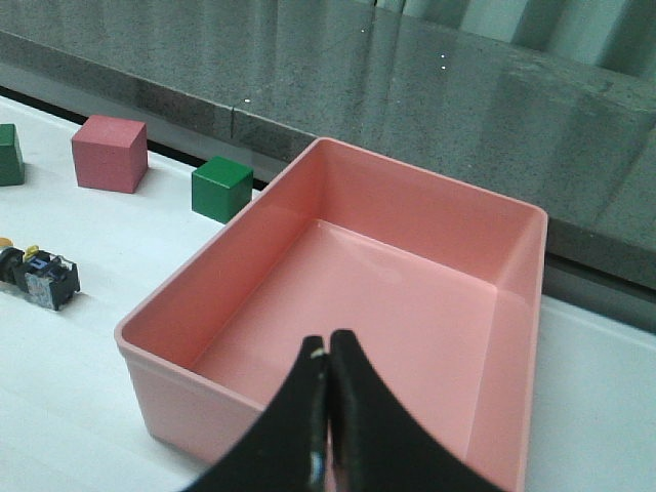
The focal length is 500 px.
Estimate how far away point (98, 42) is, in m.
0.652
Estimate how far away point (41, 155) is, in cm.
60.2
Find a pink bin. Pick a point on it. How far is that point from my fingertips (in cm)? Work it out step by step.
Where the fingertips would meet: pixel (337, 372), depth ≈ 11.7 cm
Pink bin: pixel (337, 297), depth ≈ 48.5 cm
Ahead = object depth - fingertip depth = 48.5 - 11.7 = 36.8 cm
Right of the fingertips ≈ 1.0 cm
Down from the fingertips ≈ 2.9 cm
Straight-line distance = √(ahead² + right² + down²) = √(36.8² + 1.0² + 2.9²) = 36.9 cm
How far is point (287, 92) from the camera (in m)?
0.631
